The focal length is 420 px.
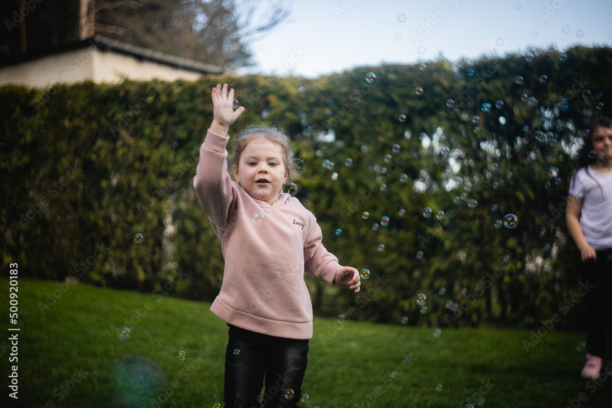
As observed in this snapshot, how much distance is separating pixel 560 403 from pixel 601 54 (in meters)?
3.81

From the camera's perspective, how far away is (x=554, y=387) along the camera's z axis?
10.2 ft

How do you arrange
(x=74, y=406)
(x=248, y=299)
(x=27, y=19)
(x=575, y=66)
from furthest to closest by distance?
(x=27, y=19) → (x=575, y=66) → (x=74, y=406) → (x=248, y=299)

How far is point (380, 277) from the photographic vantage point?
17.3 ft

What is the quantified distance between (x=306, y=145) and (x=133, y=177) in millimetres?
2652

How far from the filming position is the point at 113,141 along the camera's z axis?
21.1ft

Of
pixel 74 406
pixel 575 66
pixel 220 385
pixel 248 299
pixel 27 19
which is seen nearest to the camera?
pixel 248 299

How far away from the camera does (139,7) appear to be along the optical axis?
56.4ft

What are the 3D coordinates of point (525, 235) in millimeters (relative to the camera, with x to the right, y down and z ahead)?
(2503, 356, 4832)

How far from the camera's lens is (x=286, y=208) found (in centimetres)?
202

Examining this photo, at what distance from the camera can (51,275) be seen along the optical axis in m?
6.39

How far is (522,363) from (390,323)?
1834 mm

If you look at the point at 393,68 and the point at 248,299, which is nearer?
the point at 248,299

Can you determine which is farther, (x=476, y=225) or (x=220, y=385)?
(x=476, y=225)

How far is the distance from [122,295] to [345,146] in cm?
350

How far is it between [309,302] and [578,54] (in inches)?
179

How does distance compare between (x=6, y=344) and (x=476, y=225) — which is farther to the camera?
(x=476, y=225)

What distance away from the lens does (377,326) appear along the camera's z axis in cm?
505

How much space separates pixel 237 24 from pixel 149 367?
17.6 m

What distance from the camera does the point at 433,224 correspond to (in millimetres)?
5102

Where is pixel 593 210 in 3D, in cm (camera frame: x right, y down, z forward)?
(219, 5, 323)

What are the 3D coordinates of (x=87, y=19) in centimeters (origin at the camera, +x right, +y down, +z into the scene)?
(-812, -688, 1577)

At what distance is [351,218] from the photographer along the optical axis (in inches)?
212
